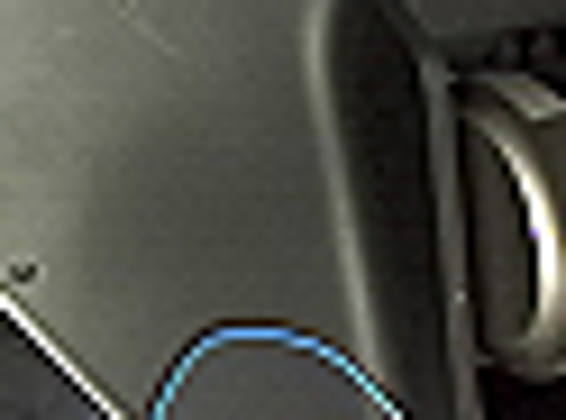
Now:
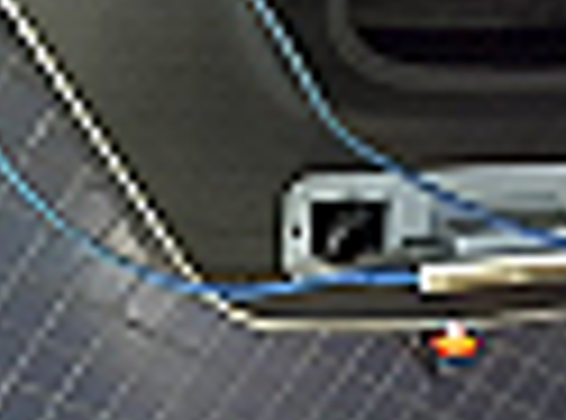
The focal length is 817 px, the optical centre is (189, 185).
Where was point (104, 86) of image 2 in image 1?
out of view
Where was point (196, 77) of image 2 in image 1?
out of view
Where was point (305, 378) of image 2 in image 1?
out of view
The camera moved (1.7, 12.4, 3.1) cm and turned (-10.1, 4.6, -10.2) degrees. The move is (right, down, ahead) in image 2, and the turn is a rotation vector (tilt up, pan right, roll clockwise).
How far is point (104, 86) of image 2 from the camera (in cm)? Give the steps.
In image 1: out of view, so can't triangulate
Depth by eye ≈ 35.7 cm
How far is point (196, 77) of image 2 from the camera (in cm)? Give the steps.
In image 1: out of view, so can't triangulate
Depth by eye ≈ 36.5 cm
